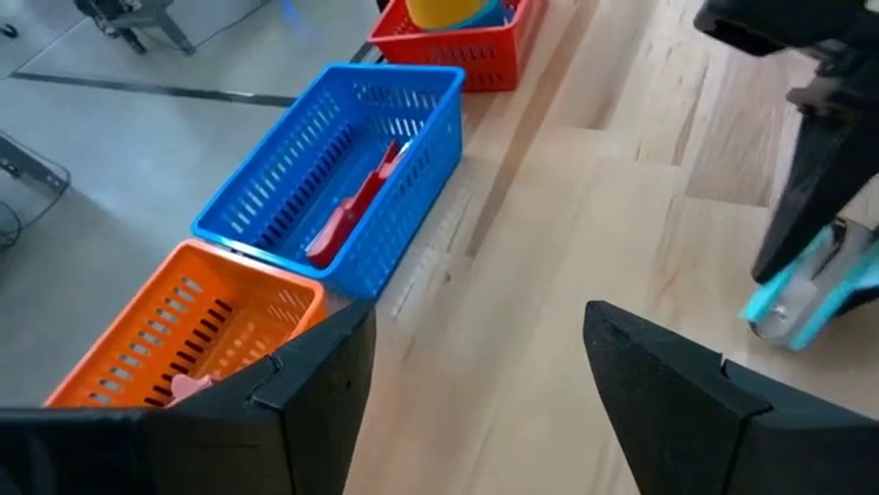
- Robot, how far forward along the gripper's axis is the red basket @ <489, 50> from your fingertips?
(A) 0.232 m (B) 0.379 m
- (A) 0.232 m
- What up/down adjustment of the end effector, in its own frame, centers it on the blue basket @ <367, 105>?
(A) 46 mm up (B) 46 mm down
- (A) 46 mm up
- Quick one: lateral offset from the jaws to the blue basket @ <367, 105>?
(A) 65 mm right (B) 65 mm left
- (B) 65 mm left
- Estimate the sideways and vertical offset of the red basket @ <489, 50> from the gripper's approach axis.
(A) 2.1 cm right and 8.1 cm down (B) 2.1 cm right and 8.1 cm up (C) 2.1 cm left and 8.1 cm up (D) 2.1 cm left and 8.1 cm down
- (B) 2.1 cm right and 8.1 cm up
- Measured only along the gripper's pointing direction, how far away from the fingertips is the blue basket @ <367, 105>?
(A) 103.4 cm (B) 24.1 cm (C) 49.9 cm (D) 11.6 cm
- (B) 24.1 cm
